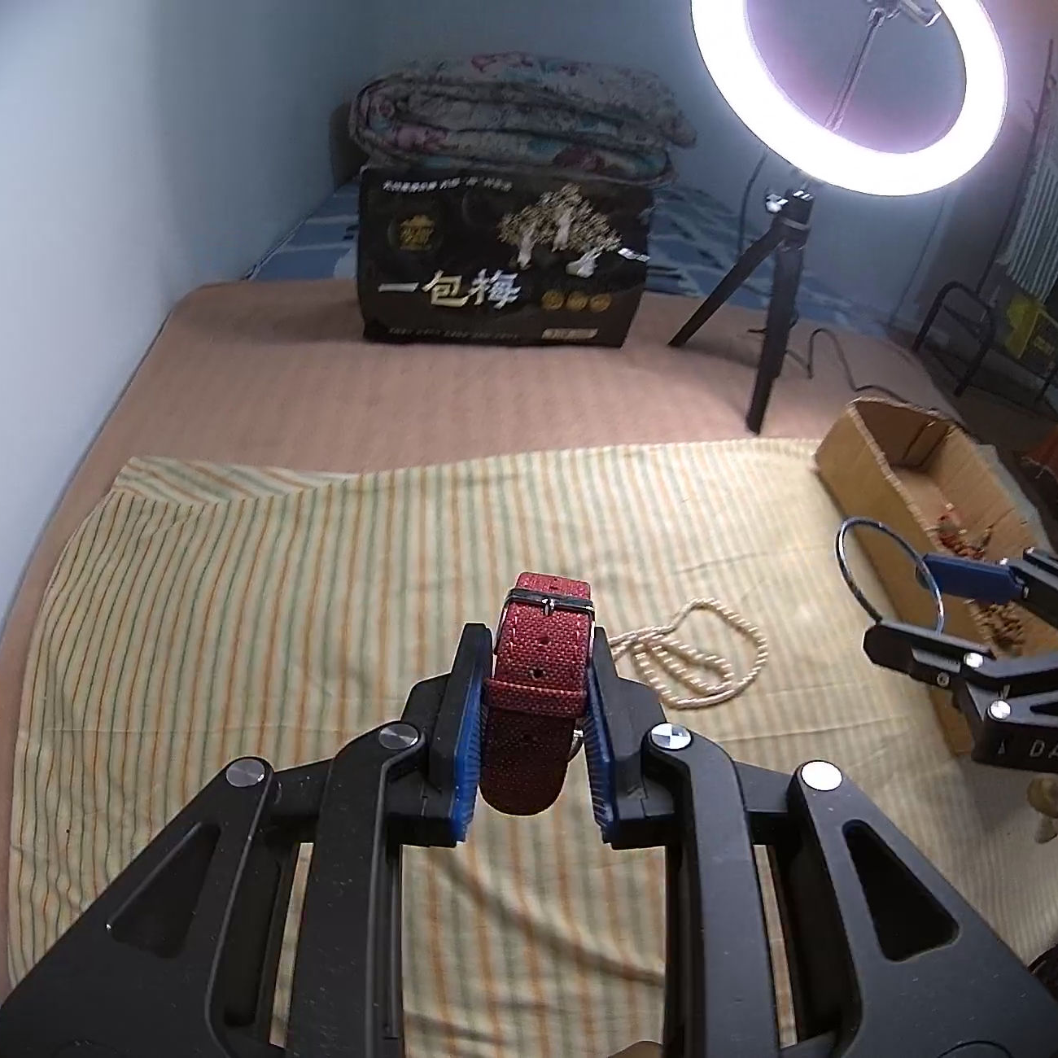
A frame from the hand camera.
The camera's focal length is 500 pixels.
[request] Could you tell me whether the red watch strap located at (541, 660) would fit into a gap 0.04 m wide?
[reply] Yes.
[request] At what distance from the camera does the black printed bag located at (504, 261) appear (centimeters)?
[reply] About 36.2 cm.
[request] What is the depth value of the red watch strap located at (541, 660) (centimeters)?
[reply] About 9.7 cm.
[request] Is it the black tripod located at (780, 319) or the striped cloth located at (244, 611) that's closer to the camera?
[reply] The striped cloth.
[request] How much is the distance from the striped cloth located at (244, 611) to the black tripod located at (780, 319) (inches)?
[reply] About 16.5 in.
